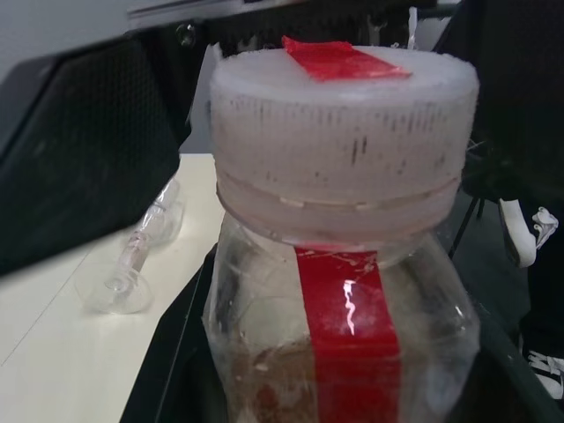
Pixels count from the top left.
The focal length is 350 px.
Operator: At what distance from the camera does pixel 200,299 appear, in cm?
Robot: 6.9 cm.
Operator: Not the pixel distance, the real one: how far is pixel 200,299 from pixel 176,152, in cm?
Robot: 2.9 cm.
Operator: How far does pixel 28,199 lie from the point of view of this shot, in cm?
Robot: 4.7 cm.
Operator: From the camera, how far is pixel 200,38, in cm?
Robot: 8.6 cm.
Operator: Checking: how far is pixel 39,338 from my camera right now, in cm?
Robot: 31.1 cm.
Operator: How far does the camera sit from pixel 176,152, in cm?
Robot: 6.9 cm.
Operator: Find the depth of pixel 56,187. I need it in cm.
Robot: 4.9 cm.
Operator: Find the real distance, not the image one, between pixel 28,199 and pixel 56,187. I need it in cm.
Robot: 0.4 cm.
